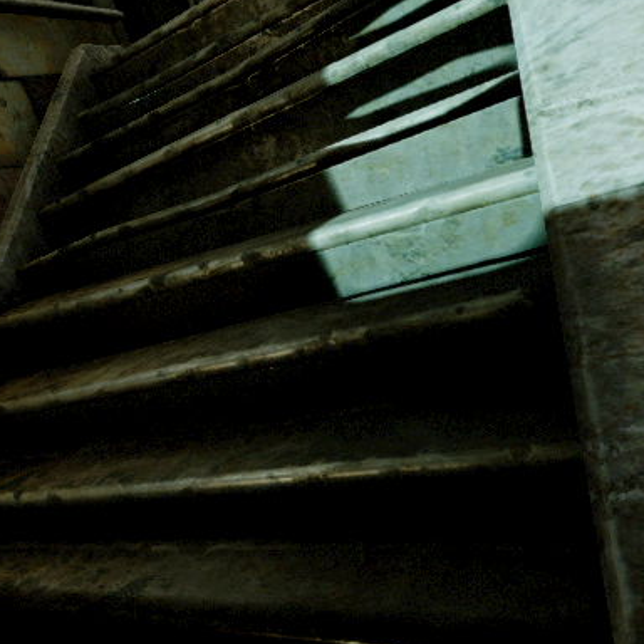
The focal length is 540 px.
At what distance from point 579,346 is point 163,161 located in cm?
192

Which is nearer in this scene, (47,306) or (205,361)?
(205,361)

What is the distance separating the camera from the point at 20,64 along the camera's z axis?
10.0 ft

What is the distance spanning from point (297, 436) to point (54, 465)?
41.6 inches

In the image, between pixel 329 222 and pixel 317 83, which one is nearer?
pixel 329 222

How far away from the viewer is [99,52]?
3.48 meters

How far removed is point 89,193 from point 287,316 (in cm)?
143

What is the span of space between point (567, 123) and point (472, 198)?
0.29 m

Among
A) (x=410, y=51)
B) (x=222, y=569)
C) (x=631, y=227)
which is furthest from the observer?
(x=410, y=51)

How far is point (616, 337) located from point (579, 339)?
0.06 metres

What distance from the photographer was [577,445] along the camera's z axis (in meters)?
1.06

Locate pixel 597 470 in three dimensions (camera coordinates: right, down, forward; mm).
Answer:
(477, 261, 945)

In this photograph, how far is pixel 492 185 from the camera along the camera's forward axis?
150 cm

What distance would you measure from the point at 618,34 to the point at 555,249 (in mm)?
607

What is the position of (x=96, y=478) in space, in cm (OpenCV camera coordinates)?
(-74, 51, 168)

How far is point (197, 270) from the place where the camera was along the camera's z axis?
187 centimetres

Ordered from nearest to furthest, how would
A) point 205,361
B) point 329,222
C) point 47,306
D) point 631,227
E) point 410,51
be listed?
point 631,227
point 205,361
point 329,222
point 410,51
point 47,306

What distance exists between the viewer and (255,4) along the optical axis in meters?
2.89

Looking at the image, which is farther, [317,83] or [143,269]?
[143,269]

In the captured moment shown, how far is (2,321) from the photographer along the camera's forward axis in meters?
2.34

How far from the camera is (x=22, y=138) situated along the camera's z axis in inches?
117

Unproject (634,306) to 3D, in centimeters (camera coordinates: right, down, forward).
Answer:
(59, -3, 105)

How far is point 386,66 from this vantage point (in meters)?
1.97
